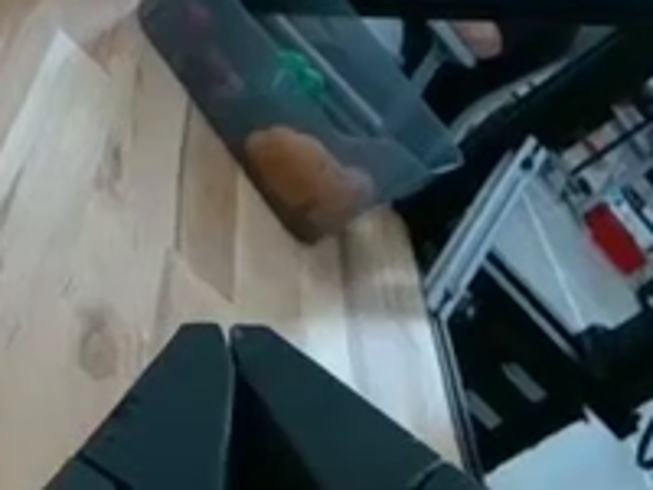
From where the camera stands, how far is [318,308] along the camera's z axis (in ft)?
1.899

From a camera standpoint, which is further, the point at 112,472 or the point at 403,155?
the point at 403,155

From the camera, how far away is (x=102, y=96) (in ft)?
1.694

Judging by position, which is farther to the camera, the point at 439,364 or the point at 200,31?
the point at 439,364

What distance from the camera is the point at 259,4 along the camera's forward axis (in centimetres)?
69.8

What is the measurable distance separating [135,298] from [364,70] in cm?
34.5

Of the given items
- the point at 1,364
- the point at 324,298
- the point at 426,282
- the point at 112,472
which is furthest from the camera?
the point at 426,282

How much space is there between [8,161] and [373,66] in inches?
14.34

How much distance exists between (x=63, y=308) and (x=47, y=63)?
16.1 centimetres

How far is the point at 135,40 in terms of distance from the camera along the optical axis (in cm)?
60.1

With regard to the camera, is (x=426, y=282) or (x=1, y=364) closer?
(x=1, y=364)

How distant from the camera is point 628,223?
5.105 meters

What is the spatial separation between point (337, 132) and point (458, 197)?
0.221m

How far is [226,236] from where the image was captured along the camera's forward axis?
0.538m

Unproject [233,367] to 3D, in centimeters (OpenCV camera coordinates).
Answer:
(-0.8, 1.1, 9.4)

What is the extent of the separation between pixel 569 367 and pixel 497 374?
58 mm

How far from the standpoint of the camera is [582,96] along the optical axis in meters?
0.791

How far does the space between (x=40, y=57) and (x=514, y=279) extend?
0.523 metres

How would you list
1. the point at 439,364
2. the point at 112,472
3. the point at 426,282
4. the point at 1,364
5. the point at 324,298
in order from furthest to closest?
the point at 426,282, the point at 439,364, the point at 324,298, the point at 1,364, the point at 112,472

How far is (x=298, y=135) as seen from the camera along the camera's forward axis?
616 millimetres

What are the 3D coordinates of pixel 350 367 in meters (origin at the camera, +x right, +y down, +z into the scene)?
(0.011, 0.063, 0.566)

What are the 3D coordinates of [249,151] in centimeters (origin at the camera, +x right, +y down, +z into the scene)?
(-4.6, -5.4, 61.8)

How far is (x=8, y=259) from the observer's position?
1.194 ft
